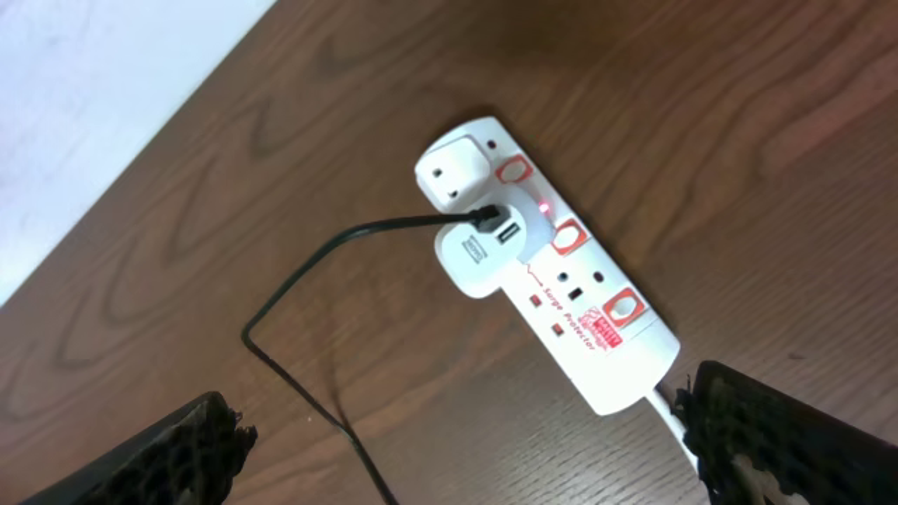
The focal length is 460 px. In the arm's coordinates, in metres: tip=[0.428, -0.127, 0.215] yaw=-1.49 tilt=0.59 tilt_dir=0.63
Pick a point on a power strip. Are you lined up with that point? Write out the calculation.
Power strip: pixel (609, 341)
Where the gripper would land: (552, 325)
Error right in the image ≈ 0.034 m
Error up in the image ≈ -0.008 m
Image right, in the arm's axes = (cos(yaw), sin(yaw)) = (cos(-1.49), sin(-1.49)) = (0.081, -0.997)
Image up, in the arm's axes = (-sin(yaw), cos(yaw)) = (0.997, 0.081)
Move = error right * image right + error up * image up = 0.034 * (0.081, -0.997) + (-0.008) * (0.997, 0.081) = (-0.005, -0.035) m
Goal = tip + move = (0.428, -0.127) + (-0.005, -0.035) = (0.423, -0.162) m
Distance to move = sqrt((-0.005)^2 + (-0.035)^2) = 0.035 m
Lined up (within 0.02 m)? 0.035 >= 0.02, so no
